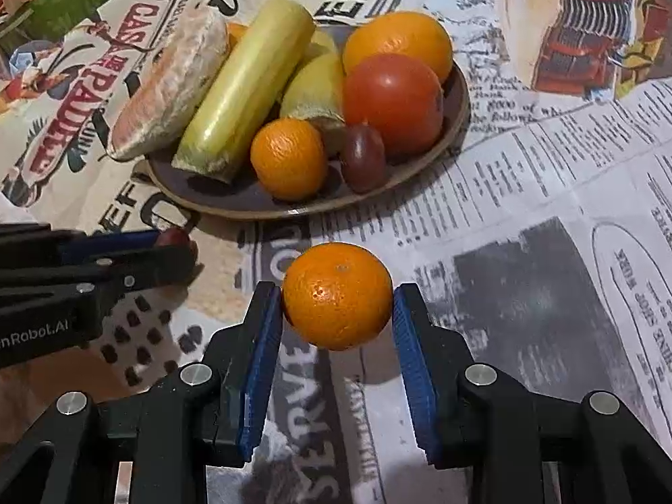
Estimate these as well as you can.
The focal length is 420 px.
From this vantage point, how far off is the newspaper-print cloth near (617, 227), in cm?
15.4 cm
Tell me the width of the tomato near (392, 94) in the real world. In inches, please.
1.8 in
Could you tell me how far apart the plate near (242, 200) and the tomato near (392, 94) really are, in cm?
8.5 cm
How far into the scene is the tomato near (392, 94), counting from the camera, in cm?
17.6 cm
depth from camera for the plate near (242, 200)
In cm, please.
19.6 cm
